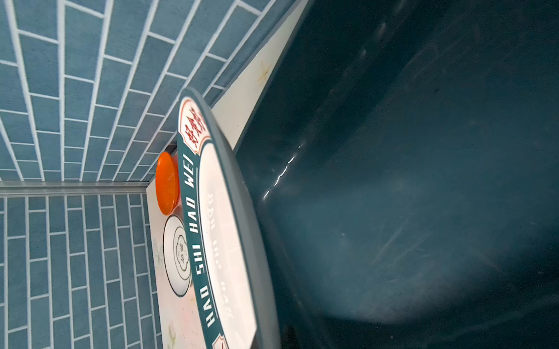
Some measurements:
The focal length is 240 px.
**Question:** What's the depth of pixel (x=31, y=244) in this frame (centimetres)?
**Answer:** Measured from the camera, pixel (x=31, y=244) is 62.9 centimetres away.

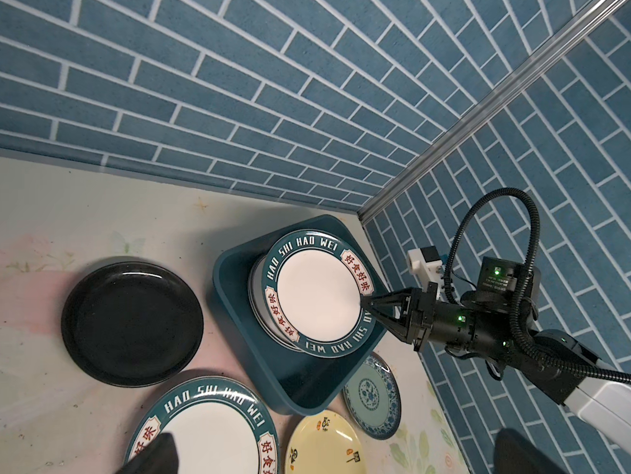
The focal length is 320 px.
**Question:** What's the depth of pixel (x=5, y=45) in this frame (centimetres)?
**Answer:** Measured from the camera, pixel (x=5, y=45) is 36.1 centimetres away.

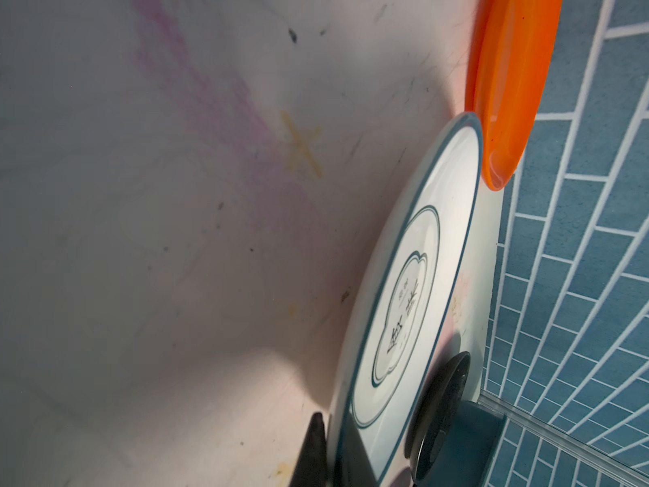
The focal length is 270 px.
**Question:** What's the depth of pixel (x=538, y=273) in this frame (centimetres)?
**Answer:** Measured from the camera, pixel (x=538, y=273) is 40.6 centimetres away.

